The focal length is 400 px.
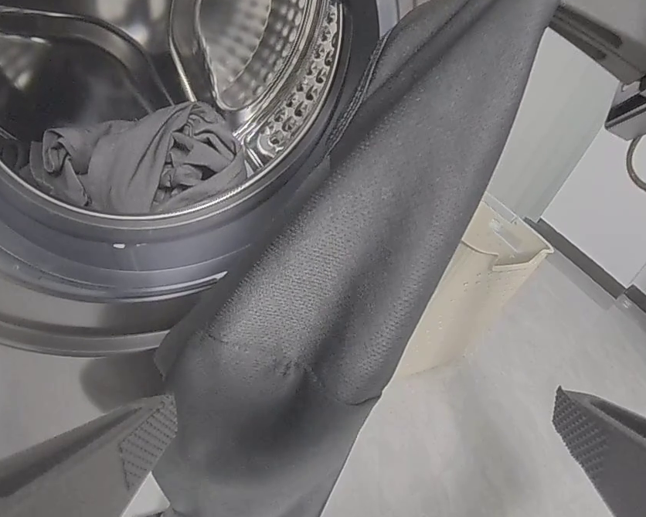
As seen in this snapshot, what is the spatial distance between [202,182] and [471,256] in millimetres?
420

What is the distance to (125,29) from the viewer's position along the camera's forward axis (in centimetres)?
40.7

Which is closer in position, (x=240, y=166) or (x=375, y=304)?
(x=375, y=304)

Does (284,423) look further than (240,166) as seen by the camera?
No

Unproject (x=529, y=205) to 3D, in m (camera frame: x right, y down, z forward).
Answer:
(1.194, -0.286, 2.130)

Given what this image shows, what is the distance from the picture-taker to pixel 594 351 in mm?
1359

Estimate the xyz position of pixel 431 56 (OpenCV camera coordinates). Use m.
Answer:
(0.040, -0.075, 0.134)

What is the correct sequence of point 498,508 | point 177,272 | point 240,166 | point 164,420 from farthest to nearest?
point 498,508, point 240,166, point 177,272, point 164,420

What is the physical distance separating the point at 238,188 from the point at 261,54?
0.824 feet

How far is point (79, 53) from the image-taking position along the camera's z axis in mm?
407

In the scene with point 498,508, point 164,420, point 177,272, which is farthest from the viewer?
point 498,508

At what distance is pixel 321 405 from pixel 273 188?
264 mm

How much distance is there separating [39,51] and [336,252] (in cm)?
48.1

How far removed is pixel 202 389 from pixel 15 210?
0.692ft

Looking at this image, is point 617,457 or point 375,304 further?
point 375,304

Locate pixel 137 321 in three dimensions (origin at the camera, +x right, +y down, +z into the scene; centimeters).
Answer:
(-15.7, 5.6, 33.0)

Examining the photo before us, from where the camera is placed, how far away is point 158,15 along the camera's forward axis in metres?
0.410

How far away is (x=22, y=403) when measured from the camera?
12.52 inches

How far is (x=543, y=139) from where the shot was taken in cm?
168.4

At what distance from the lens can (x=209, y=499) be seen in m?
0.205

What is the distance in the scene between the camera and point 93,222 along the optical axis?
0.323 m

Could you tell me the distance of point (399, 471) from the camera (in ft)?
2.125

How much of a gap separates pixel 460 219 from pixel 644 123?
3.96 inches
